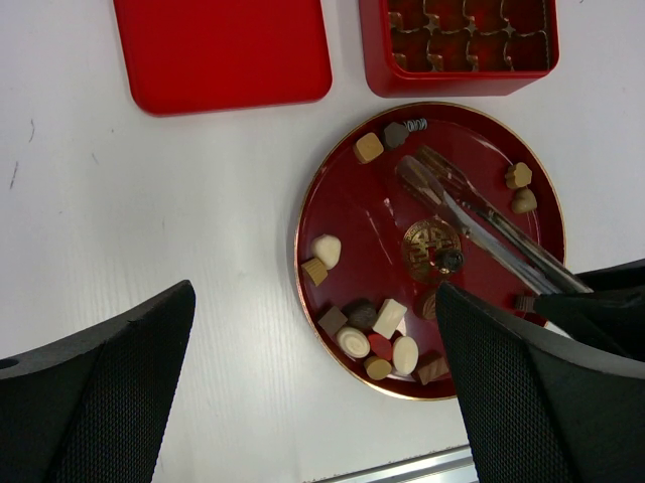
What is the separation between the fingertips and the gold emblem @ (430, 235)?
0.294 metres

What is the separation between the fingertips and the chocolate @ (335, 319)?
0.236 metres

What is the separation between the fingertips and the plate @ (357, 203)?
0.259 metres

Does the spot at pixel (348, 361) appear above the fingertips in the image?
no

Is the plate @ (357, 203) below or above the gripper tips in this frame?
above

